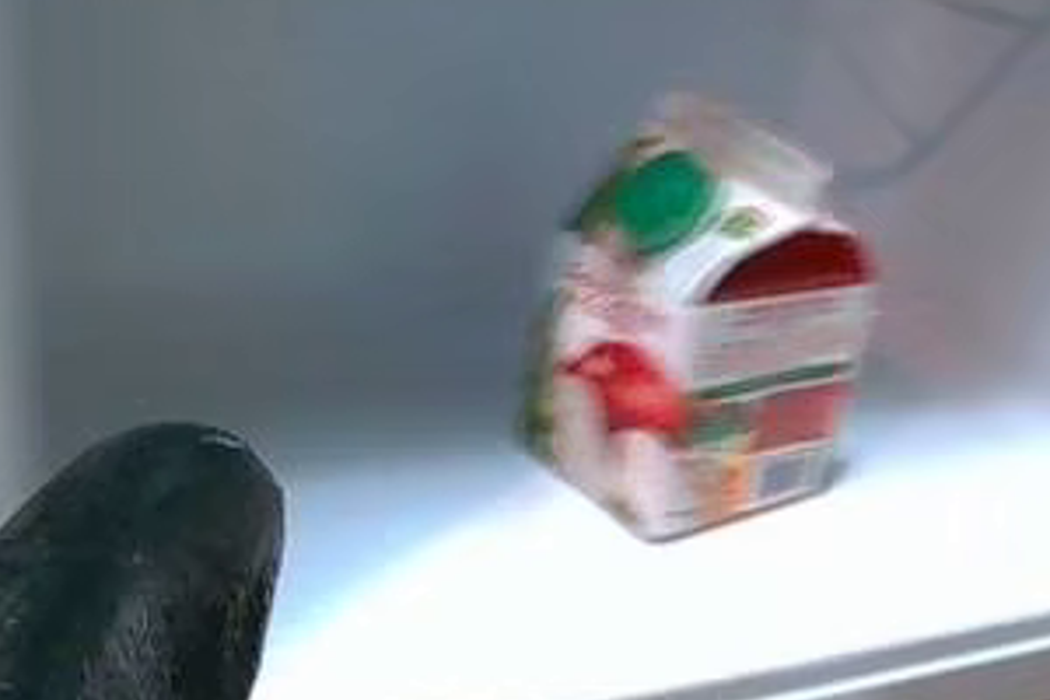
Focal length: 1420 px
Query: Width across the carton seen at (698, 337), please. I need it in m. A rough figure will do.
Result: Probably around 0.09 m.
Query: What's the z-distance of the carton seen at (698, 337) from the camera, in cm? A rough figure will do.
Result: Around 37 cm.
